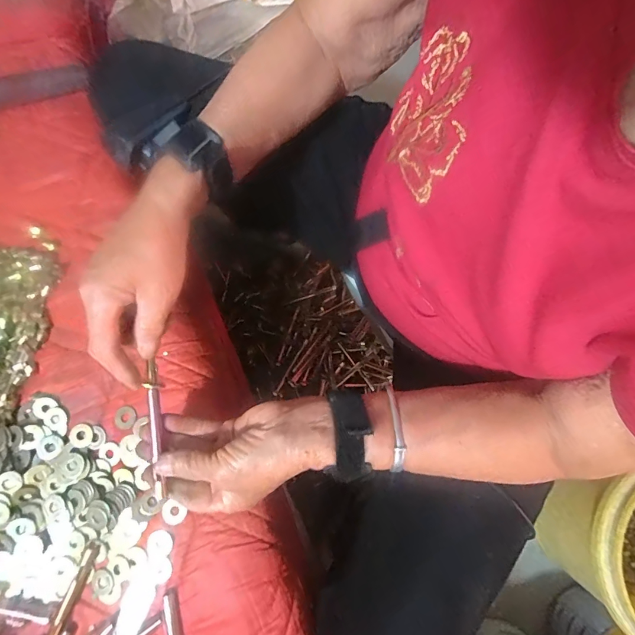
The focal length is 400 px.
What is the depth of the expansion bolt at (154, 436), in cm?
32.3
